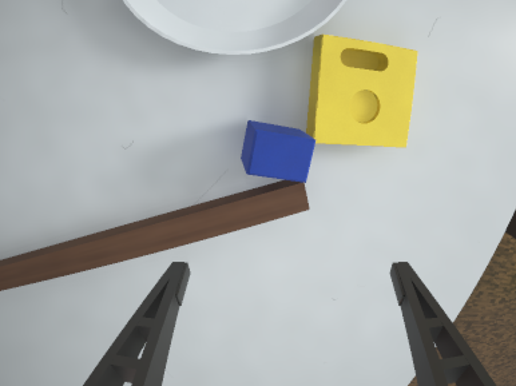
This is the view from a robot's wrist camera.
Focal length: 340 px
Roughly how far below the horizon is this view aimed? roughly 68 degrees
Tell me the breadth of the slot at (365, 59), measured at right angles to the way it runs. roughly 0.011 m
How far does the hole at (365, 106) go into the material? roughly 0.004 m
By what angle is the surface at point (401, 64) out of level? roughly 0 degrees
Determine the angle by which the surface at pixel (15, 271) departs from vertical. roughly 89 degrees
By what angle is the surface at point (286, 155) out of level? roughly 0 degrees
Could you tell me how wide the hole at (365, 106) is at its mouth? roughly 0.020 m
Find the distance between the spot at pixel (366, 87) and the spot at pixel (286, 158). roughly 0.067 m
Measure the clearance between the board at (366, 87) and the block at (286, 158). roughly 0.005 m
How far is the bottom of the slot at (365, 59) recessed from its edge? roughly 0.013 m
